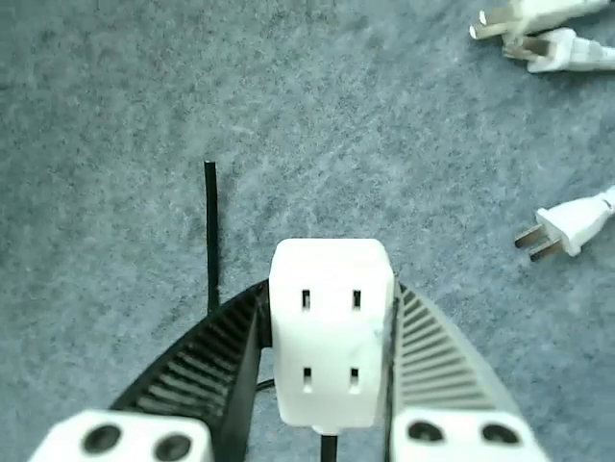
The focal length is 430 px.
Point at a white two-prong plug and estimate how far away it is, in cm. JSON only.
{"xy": [571, 223], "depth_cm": 18.4}
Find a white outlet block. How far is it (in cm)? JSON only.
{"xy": [332, 286], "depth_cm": 11.5}
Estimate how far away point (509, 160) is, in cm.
19.9
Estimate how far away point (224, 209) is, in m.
0.215
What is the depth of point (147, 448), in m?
0.070
